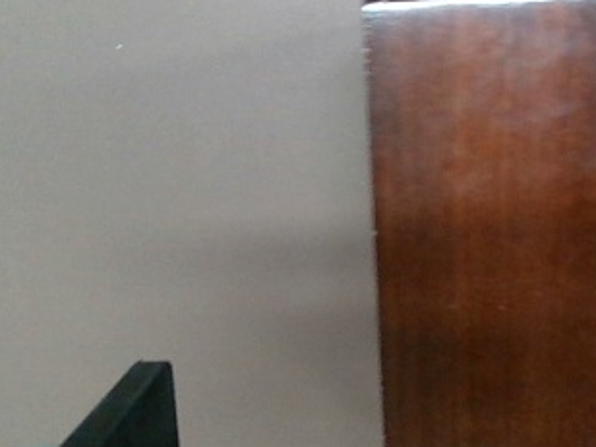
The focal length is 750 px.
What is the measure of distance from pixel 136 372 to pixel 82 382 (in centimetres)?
50.9

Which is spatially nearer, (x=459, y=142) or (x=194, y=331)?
(x=459, y=142)

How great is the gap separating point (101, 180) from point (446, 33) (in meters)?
0.34

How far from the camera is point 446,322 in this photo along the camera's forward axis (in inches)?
14.60

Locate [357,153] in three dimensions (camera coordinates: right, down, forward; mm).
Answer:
(45, -53, 566)

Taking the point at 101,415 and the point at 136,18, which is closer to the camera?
the point at 101,415

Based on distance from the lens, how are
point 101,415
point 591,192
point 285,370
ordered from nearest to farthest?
point 101,415 < point 591,192 < point 285,370

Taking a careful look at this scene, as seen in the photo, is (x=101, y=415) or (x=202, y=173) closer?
(x=101, y=415)

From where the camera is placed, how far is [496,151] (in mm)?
349

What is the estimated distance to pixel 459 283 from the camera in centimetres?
36.6

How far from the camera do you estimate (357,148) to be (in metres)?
0.56

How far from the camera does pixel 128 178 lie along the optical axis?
1.961 feet

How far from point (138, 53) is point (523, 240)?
346mm

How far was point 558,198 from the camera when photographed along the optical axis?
35.0cm

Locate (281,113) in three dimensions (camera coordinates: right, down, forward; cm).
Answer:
(-1.2, -8.4, 56.9)

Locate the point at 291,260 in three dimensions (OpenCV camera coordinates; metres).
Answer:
(-0.004, 0.027, 0.592)

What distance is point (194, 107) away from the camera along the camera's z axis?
0.58 m

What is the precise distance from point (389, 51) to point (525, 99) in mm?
68

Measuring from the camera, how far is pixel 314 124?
0.57 m

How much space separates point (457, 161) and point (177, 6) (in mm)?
300

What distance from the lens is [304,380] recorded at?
61.0 cm

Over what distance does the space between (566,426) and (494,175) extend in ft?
0.44

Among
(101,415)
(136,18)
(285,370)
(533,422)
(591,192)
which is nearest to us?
(101,415)
